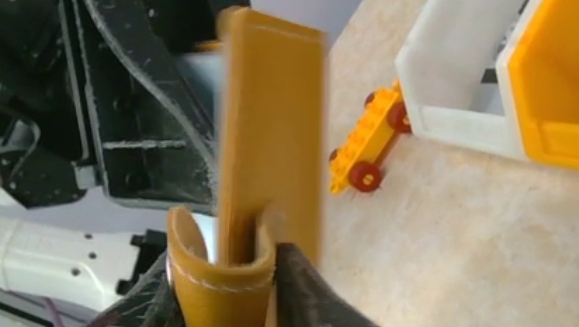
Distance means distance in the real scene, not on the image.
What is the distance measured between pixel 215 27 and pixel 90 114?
61mm

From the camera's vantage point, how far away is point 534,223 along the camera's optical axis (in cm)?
40.6

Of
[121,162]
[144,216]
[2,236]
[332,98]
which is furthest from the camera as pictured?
[144,216]

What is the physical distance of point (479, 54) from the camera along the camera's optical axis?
0.498 m

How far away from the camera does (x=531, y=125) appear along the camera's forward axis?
0.378 m

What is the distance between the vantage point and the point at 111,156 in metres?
0.235

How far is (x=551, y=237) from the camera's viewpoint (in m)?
0.391

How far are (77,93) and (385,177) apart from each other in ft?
1.187

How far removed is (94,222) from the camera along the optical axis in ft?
2.692

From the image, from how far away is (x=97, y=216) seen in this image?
819mm

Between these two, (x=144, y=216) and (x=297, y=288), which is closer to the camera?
(x=297, y=288)

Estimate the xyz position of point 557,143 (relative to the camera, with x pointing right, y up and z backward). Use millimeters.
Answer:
(158, 12, -370)

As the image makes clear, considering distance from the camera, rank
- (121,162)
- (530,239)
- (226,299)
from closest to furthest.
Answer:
(226,299) < (121,162) < (530,239)

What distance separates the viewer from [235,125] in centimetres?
12.5

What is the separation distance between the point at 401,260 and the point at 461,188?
0.242 feet

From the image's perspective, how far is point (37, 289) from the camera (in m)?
0.496

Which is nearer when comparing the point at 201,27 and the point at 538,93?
the point at 201,27

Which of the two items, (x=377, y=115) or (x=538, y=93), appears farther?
(x=377, y=115)

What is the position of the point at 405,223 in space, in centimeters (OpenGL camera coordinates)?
(9.4, -5.0, -50.6)

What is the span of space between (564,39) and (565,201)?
10.1cm

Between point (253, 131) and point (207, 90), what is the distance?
0.270 ft

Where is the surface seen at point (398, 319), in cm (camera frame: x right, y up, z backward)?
(8.1, -11.8, -46.2)

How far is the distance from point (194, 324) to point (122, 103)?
14.7 centimetres
